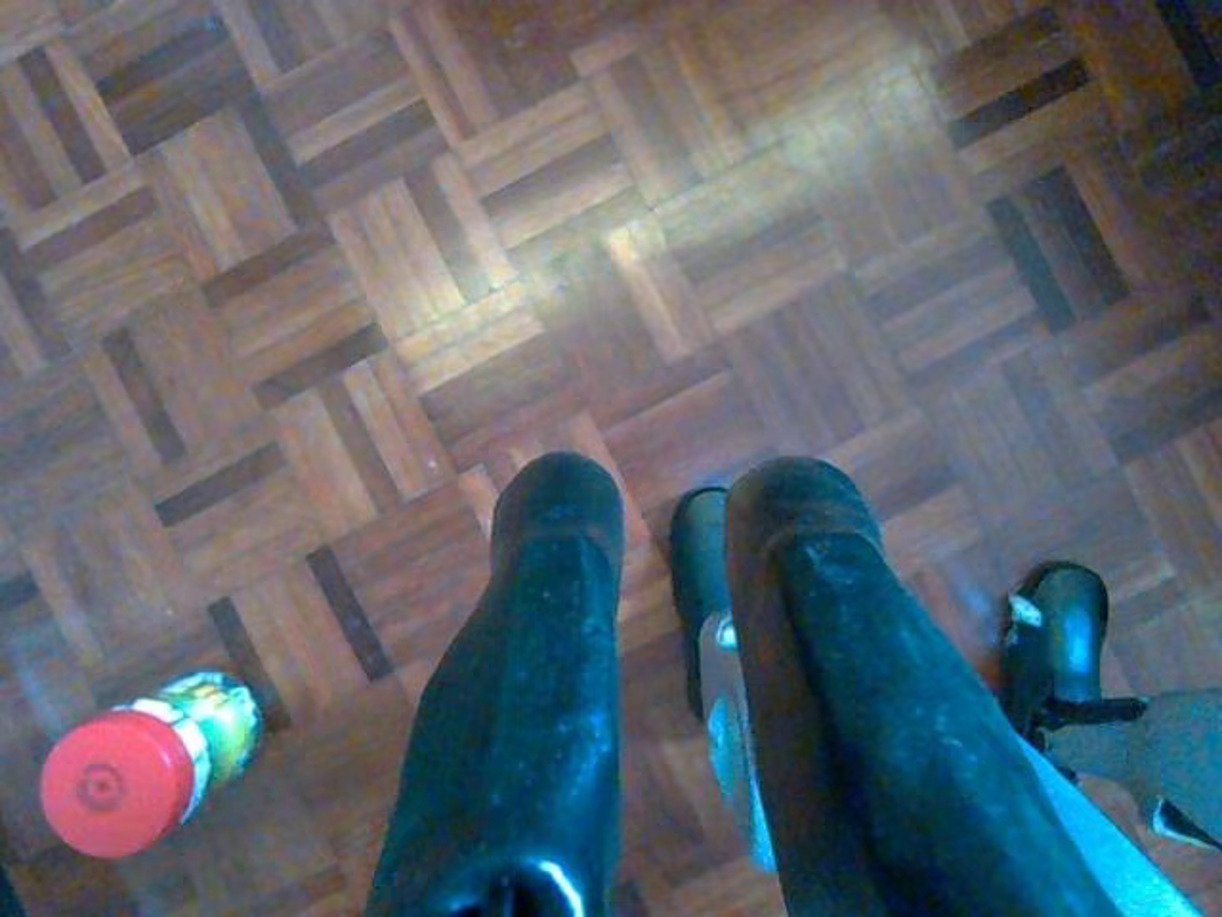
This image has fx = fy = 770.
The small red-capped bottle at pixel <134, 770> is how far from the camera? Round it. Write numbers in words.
Fifty-five centimetres.
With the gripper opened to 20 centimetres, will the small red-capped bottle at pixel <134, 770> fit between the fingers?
Yes.
